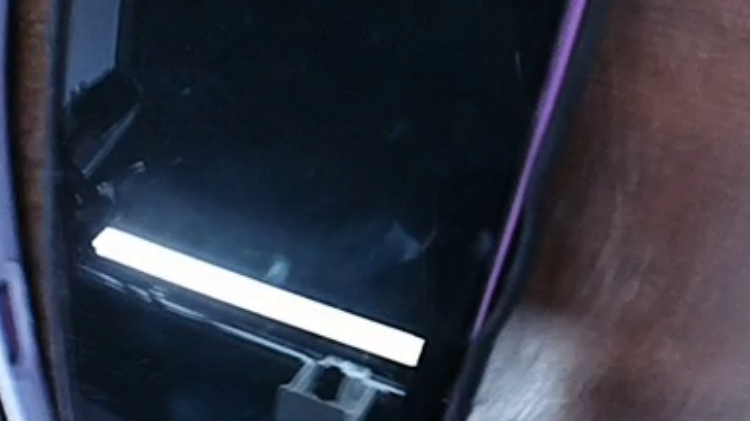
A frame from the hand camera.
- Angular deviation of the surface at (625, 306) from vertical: 90 degrees
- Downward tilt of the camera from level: 65 degrees
